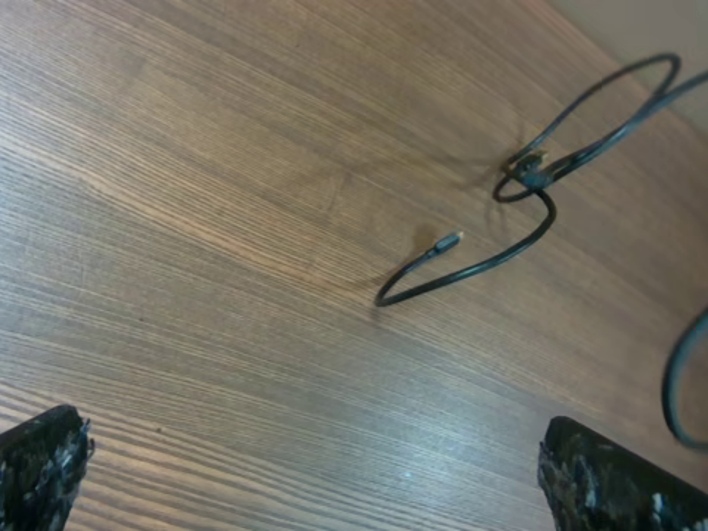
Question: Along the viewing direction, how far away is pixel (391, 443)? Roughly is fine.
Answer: Approximately 378 millimeters.

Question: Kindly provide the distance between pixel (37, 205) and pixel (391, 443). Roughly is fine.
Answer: Around 300 millimeters.

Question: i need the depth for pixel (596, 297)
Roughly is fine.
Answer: I'd estimate 507 millimeters.

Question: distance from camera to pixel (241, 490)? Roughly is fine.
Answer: It's 319 millimeters away.

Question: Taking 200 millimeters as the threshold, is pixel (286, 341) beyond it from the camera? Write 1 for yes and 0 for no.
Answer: 1

